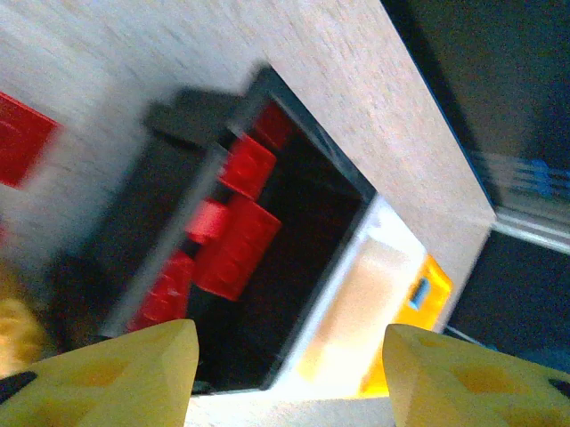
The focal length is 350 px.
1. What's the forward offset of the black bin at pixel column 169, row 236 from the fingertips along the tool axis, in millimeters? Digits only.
45
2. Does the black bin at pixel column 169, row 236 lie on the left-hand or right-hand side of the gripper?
left
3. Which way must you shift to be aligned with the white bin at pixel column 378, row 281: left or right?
right
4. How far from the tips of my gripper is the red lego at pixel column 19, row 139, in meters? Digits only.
0.132
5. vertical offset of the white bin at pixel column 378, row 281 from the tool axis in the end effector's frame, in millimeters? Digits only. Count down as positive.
129
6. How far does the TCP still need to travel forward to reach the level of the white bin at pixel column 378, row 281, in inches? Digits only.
7.5
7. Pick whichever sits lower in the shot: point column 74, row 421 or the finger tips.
point column 74, row 421
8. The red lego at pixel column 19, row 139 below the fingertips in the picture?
no
